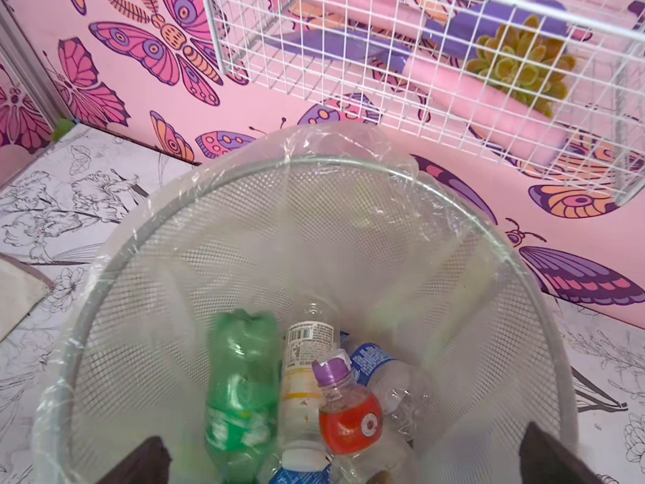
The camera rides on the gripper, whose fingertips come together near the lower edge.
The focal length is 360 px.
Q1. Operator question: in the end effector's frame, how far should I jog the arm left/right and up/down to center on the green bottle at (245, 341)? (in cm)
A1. The gripper should go 8.7 cm to the left and 11.3 cm down.

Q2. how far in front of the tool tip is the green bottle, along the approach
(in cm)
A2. Approx. 18.0 cm.

